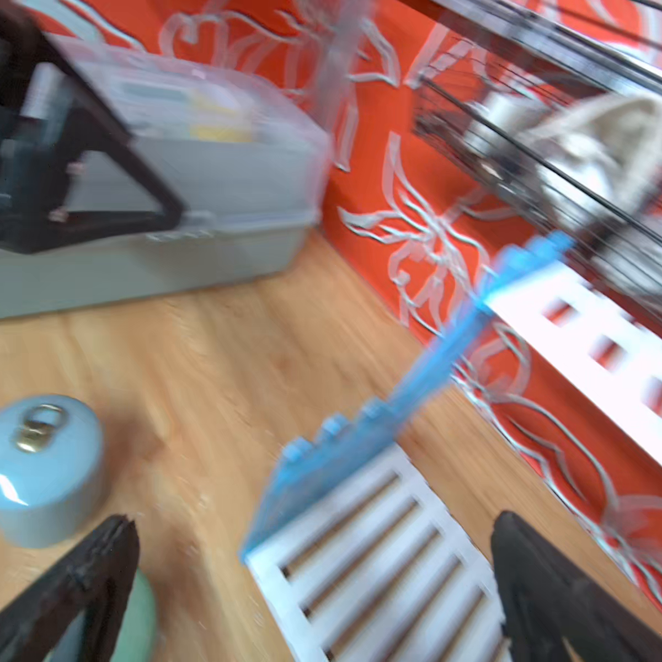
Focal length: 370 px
can u tell if the green canister near (139,619) is left or right of gripper -> left
Please estimate how far the green canister near (139,619) lies ahead of the gripper tips along its pointing axis. (in metres) A rough figure will do. -> approximately 0.06 metres
The green canister near (139,619): how far above or below the gripper axis, as the wrist camera sees it? (in metres) A rough figure will do. -> down: 0.16 metres
